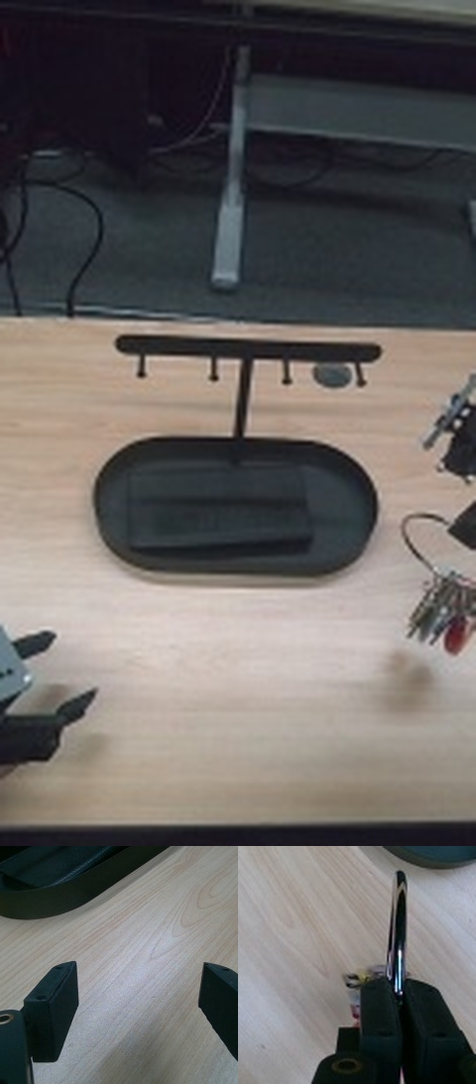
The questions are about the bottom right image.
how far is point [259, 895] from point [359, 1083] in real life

25.7cm.

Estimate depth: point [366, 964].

30.7cm.

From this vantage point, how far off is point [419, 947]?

30.9cm.

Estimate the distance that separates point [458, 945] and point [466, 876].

5.7cm.

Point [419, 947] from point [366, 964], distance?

4.7cm.

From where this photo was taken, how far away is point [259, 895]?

30.0cm.

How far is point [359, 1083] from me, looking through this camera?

6.7cm.

